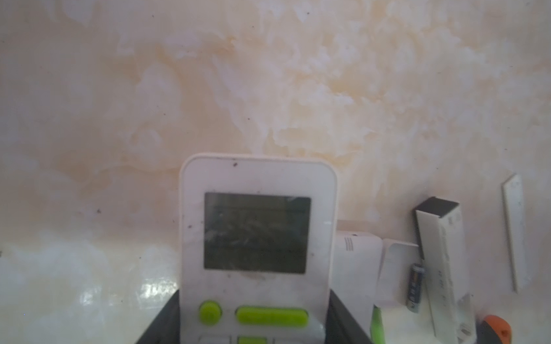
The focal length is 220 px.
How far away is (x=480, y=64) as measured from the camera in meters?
0.24

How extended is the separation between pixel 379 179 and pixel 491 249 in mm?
199

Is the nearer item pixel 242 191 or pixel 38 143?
pixel 242 191

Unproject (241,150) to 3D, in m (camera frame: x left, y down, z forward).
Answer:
(0.023, -0.013, 0.142)

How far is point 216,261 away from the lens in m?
0.07

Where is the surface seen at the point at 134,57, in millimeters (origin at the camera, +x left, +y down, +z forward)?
(76, -58, 112)

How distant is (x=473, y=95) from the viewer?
0.24 m

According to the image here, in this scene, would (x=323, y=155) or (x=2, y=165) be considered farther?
(x=323, y=155)

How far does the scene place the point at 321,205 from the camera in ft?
0.25

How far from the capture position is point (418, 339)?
245 millimetres

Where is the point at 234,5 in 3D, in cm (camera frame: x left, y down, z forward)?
(2.5, -9.3, 13.2)

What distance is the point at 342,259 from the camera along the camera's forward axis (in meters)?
0.17

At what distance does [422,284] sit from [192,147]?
0.833ft

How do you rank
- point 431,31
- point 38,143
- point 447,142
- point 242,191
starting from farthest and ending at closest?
point 447,142 → point 431,31 → point 38,143 → point 242,191

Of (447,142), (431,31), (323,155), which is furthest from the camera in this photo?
(447,142)

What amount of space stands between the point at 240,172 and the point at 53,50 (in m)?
0.11

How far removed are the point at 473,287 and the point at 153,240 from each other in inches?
13.60

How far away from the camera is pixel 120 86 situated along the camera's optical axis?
0.11m

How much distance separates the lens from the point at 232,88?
0.14 m

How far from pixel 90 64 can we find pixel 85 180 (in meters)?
0.06

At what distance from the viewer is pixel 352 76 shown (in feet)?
0.57

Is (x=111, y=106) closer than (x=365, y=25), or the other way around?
(x=111, y=106)

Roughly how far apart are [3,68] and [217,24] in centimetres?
10.6
